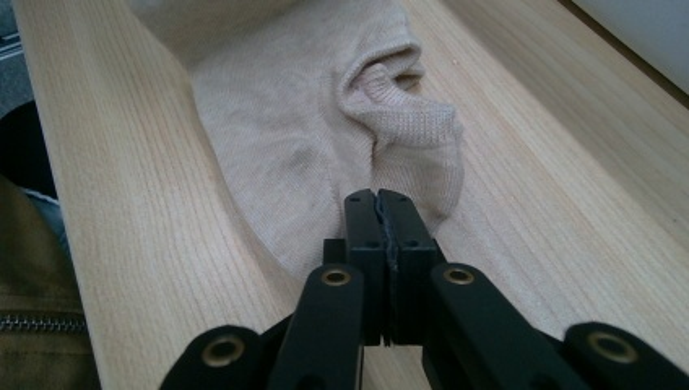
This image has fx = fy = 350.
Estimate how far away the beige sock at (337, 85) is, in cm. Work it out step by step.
True size: about 8.1 cm
Endpoints: (215, 149), (418, 43)
Apparent size = sqrt((418 - 215)^2 + (149 - 43)^2) = 229 px
Depth = focal length * true size / apparent size = 350 * 8.1 / 229 = 12.4 cm
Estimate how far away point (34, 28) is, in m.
0.163
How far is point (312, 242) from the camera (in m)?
0.103
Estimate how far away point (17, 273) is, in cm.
15.3
